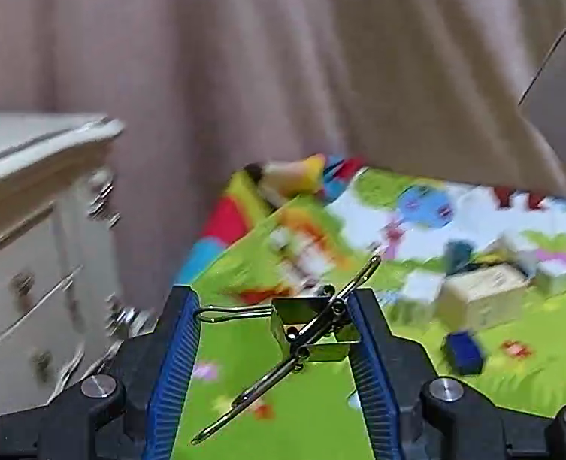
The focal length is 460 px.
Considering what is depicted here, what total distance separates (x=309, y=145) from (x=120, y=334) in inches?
17.85

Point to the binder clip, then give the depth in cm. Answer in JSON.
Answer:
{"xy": [312, 326], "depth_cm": 11.6}

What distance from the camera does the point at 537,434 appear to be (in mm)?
73

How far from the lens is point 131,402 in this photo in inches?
3.14

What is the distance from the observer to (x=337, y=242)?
66.3cm

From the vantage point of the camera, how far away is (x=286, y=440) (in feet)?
1.11

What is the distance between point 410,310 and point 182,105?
522 millimetres

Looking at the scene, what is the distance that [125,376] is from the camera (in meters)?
0.09

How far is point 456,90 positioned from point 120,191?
592 millimetres

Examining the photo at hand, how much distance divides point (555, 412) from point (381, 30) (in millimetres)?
582

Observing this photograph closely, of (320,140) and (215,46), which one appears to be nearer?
(215,46)

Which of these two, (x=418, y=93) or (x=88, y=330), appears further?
(x=418, y=93)

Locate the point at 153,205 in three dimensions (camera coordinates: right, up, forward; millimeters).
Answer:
(-234, 42, 821)

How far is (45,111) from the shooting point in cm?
77.2

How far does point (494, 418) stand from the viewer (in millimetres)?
74

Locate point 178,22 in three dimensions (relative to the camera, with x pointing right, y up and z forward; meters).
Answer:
(-0.175, 0.345, 0.708)

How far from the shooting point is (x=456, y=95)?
668 millimetres

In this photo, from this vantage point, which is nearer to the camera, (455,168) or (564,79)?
(564,79)
